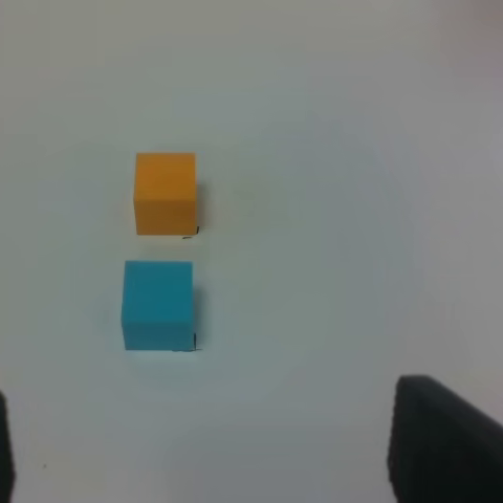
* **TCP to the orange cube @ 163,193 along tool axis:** 11.7 inches
